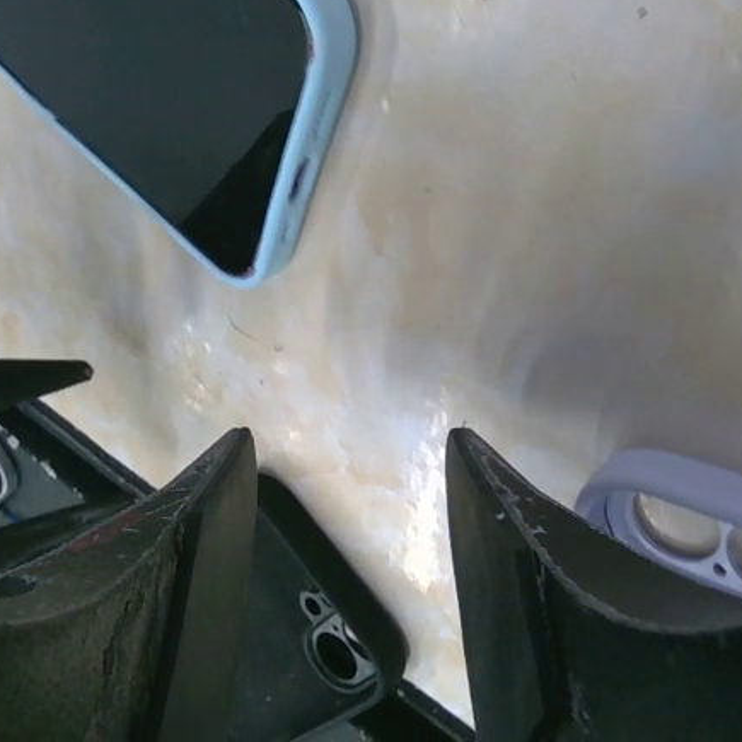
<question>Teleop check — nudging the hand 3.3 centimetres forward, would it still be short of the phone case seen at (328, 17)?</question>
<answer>yes</answer>
